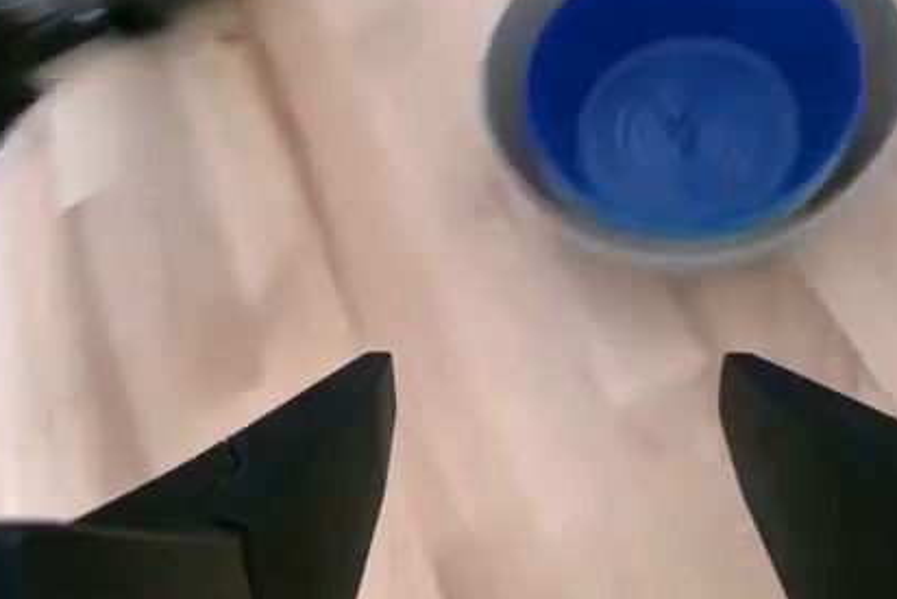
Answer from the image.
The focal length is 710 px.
- Estimate how far the dark blue bowl at pixel [693, 77] sits to the left or right of the gripper tips.
- 7 cm to the right, more or less.
- Would the hand remain short of the grey bowl at pixel [504, 77] following a 10 cm forward move along its axis? Yes or no?
- yes
- How much farther forward along the gripper's pointing direction is the dark blue bowl at pixel [693, 77] than the fingertips?
- 21 cm in the pointing direction.
- For the dark blue bowl at pixel [693, 77], give the up-or-down offset from the gripper's boresight in the wrist image.
- Should be 3 cm up.
- In the gripper's camera frame: up or down to point at the grey bowl at pixel [504, 77]?
- I'd say up.
